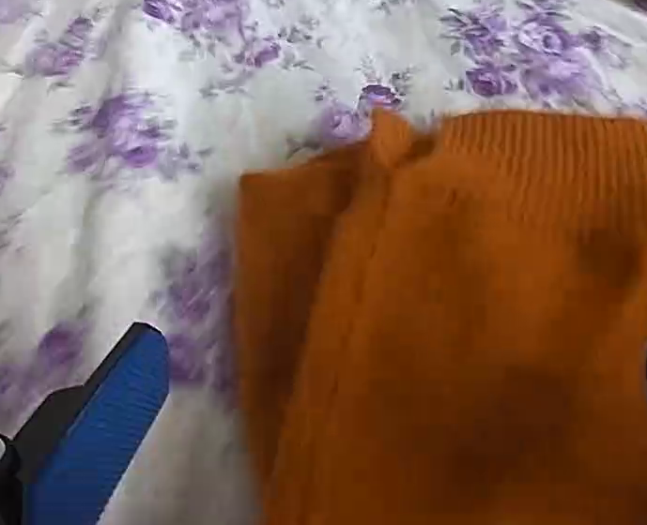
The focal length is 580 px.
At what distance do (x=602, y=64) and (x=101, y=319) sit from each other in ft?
0.702

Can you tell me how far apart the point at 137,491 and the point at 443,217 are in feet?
0.380

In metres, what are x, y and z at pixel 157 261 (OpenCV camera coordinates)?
(-0.054, 0.001, 0.184)

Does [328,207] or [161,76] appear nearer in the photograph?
[328,207]

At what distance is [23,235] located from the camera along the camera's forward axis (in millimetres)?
187

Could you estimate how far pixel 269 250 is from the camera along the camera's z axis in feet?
0.558

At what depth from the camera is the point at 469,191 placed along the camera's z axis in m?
0.167

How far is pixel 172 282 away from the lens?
0.599ft

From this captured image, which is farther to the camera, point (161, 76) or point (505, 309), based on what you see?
point (161, 76)

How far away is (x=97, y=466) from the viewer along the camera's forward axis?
90 mm

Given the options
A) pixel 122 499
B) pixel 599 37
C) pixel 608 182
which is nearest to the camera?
pixel 122 499

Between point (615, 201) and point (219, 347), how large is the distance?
12.8 centimetres

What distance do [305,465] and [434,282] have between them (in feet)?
0.195

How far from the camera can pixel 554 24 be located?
222 mm

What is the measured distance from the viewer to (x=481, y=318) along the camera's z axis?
5.79 inches

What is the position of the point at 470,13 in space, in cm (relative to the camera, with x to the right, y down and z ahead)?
(6.4, -11.0, 23.3)

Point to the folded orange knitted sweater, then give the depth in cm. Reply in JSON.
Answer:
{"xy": [602, 398], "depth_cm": 12.9}

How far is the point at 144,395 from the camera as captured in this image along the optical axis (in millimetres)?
110
